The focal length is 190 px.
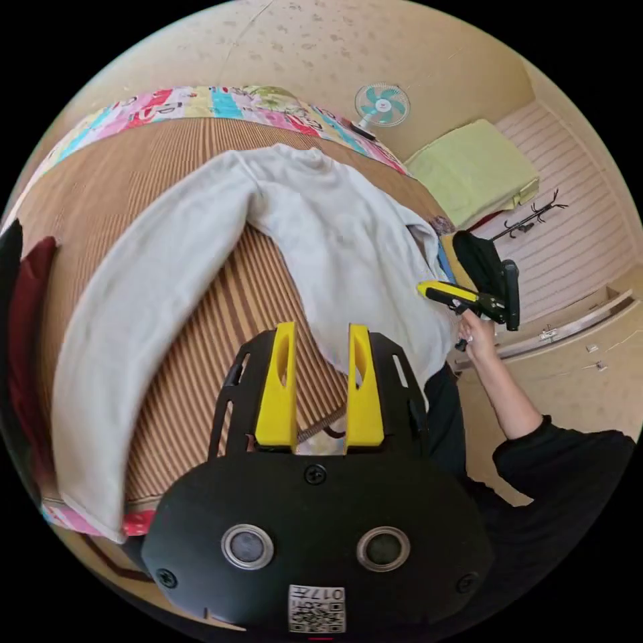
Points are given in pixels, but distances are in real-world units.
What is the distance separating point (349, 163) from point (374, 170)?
21.9cm

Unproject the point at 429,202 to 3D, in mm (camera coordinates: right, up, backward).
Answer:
(758, 917, -1074)

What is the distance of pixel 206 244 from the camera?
23.8 cm

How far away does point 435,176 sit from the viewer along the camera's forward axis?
1765mm

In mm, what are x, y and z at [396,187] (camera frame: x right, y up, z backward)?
(396, 781, -837)

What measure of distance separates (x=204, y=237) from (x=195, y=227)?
0.035 m

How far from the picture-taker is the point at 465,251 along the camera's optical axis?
2.158 ft

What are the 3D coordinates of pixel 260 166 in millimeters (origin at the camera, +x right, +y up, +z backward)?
(-157, 393, -342)

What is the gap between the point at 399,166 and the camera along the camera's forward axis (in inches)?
45.06

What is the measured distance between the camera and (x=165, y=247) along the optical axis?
209mm

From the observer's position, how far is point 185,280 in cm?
21.2

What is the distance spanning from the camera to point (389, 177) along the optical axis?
852 millimetres

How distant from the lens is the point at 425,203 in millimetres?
1010

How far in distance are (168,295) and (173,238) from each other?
106 millimetres

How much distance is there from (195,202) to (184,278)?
17.6 centimetres

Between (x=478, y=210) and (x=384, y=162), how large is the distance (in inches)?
65.85

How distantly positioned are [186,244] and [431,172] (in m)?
2.979

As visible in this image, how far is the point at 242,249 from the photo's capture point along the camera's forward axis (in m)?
0.290
